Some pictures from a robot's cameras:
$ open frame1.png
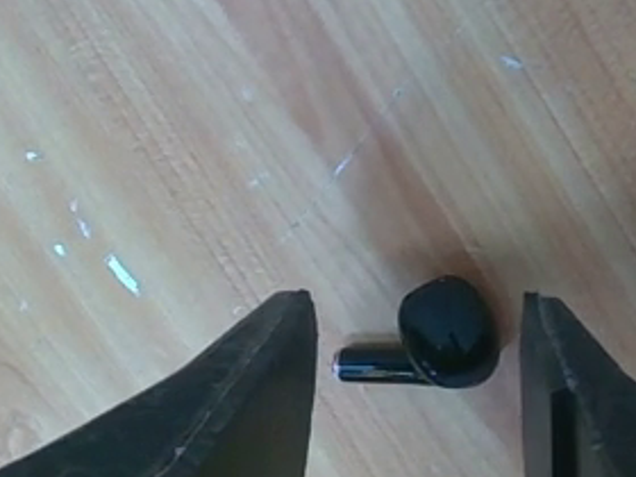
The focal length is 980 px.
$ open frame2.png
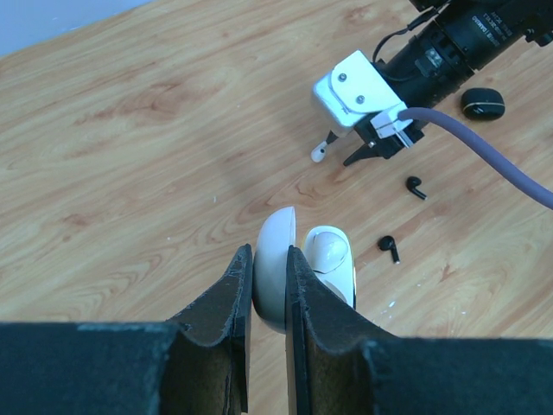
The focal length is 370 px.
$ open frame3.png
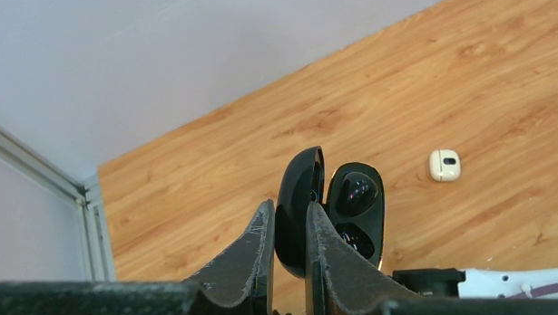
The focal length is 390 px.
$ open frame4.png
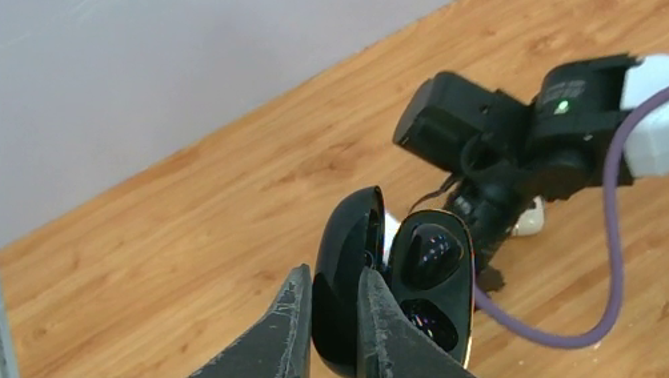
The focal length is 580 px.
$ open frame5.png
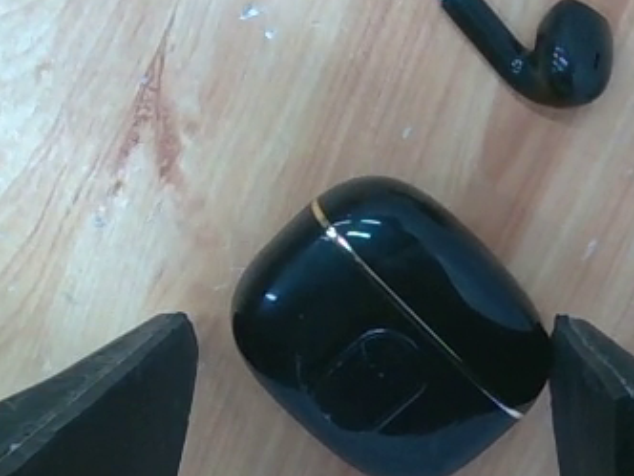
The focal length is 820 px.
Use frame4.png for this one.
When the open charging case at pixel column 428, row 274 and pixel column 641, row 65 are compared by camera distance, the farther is pixel column 641, row 65.
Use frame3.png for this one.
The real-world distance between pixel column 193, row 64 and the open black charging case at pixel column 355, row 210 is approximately 61.1 cm.
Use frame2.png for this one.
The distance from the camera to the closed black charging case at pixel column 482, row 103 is 47.4 cm.
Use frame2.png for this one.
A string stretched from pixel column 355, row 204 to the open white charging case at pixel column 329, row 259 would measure 28.8 cm.
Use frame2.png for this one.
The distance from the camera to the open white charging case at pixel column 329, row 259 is 15.0 cm.
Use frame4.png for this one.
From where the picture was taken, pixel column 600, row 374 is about 50.7 cm away.
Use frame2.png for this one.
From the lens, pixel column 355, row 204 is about 42.8 cm away.
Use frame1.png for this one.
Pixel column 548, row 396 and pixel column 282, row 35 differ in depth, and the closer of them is pixel column 548, row 396.
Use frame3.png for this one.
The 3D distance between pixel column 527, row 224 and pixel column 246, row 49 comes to 53.9 cm.
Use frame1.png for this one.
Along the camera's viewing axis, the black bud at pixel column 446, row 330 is 15.6 cm out.
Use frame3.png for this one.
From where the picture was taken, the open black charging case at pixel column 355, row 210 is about 15.1 cm away.
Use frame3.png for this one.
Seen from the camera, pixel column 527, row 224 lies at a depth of 53.6 cm.
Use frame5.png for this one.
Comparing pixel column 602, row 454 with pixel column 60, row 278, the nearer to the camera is pixel column 602, row 454.
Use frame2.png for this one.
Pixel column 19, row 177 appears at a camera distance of 39.6 cm.
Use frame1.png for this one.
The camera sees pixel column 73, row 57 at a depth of 17.4 cm.
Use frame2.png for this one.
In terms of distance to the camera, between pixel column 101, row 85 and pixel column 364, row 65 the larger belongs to pixel column 101, row 85.
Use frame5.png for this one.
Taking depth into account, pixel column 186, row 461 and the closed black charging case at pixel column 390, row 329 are 6.0 cm apart.
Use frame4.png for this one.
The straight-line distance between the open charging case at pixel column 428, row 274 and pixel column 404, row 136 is 28.4 cm.
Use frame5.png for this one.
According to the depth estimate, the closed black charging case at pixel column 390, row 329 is 13.4 cm from the camera.
